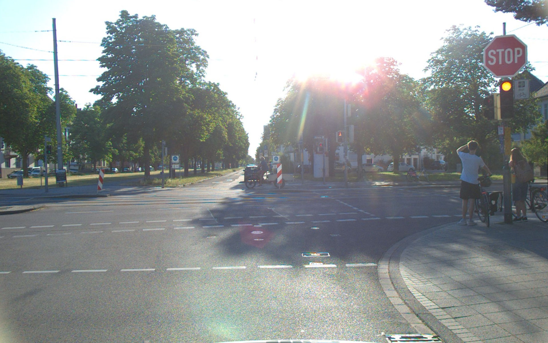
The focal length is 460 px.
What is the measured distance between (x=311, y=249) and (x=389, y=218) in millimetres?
4478

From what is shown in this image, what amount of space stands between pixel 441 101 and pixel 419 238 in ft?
88.0

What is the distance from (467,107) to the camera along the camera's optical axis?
37.5 meters

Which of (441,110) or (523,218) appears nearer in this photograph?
(523,218)

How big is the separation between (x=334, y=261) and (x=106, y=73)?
34.1 meters

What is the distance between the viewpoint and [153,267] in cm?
712

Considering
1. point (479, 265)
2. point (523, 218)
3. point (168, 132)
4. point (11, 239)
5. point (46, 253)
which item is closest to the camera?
point (479, 265)

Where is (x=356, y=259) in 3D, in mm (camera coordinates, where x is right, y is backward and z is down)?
(1291, -7580, 1420)

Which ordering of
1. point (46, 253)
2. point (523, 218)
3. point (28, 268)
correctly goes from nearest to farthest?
point (28, 268)
point (46, 253)
point (523, 218)

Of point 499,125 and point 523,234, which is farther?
point 499,125

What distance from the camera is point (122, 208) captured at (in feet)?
51.6

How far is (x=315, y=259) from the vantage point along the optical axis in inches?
302

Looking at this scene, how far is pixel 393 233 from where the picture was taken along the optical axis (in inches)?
401

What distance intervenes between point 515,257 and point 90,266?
21.3ft

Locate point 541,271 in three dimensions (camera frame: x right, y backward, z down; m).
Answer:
(3.44, -6.01, 1.27)

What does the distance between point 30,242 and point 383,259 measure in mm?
7319

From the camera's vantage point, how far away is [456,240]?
882cm

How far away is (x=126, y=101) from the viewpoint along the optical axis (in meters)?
37.3

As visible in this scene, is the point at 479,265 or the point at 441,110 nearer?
the point at 479,265

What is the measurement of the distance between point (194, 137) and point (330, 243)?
172 ft

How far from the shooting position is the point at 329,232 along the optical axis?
10.4m

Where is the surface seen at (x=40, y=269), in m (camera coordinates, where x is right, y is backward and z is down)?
(-3.58, -6.93, 1.44)

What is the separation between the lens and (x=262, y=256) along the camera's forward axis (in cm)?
788
